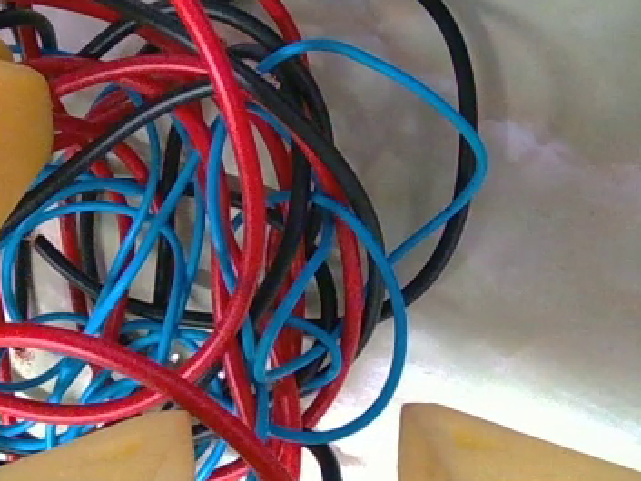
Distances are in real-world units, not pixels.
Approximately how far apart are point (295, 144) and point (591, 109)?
0.179ft

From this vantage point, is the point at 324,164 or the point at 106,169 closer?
the point at 324,164

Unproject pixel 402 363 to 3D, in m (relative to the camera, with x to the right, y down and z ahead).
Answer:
(0.014, 0.022, 0.131)

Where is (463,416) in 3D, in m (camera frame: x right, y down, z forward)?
(0.017, 0.021, 0.089)

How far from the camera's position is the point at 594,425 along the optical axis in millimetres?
136

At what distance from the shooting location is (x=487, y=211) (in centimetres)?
13.7

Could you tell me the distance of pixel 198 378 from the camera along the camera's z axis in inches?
4.62

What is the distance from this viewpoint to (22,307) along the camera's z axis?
0.540 feet

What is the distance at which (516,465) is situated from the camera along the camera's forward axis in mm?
77

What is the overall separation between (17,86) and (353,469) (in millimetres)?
100

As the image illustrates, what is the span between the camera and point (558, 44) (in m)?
0.129

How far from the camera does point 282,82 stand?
0.129 meters

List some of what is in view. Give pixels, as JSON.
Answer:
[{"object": "cables", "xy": [189, 255]}]

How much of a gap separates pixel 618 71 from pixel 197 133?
77 mm

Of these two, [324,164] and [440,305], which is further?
[440,305]

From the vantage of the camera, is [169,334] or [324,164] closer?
[324,164]

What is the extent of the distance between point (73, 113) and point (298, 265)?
67mm

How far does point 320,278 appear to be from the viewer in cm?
14.0
